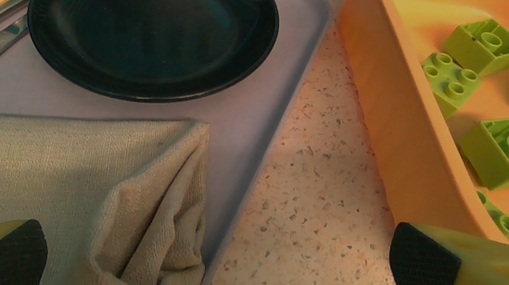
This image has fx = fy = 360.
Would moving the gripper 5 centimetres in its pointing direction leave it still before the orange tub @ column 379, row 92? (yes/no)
Yes
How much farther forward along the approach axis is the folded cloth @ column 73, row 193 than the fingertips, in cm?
4.9 centimetres
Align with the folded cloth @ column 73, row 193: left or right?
Left
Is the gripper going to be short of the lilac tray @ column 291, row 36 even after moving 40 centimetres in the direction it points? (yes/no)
No
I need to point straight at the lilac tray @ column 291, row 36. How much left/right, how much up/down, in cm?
Right: 5.0 centimetres, up: 0.5 centimetres
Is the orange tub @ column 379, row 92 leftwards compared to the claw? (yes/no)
No
